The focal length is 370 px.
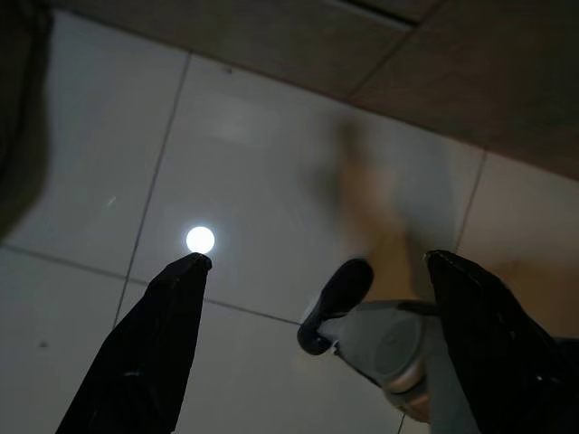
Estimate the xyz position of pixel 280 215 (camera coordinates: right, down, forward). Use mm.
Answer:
(-23, 4, 623)

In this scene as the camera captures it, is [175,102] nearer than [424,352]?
No

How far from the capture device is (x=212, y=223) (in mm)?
616

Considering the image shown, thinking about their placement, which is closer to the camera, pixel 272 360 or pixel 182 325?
pixel 182 325

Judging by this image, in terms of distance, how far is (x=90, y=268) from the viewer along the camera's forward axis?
596 millimetres

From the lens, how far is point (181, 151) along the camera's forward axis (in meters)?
0.604

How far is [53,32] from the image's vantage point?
0.568m

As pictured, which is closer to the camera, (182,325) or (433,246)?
(182,325)

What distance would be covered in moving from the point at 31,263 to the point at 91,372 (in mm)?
644

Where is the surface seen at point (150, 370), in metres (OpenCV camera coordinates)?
(-0.027, 0.030, 0.069)

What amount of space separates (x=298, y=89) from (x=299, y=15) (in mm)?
220

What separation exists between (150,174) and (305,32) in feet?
1.108

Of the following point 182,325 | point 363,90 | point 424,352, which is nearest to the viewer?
point 182,325

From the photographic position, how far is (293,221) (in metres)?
0.625

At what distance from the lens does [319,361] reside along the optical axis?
0.635 m

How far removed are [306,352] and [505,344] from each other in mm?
595

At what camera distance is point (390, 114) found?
609 mm

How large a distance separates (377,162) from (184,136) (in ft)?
1.081

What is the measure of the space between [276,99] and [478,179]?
389mm

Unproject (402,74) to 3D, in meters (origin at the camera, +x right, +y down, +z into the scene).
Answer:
(0.137, -0.175, 0.463)

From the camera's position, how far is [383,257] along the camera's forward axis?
64.3cm

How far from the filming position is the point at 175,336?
0.081 m

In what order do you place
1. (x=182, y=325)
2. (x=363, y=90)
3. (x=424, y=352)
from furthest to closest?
1. (x=363, y=90)
2. (x=424, y=352)
3. (x=182, y=325)
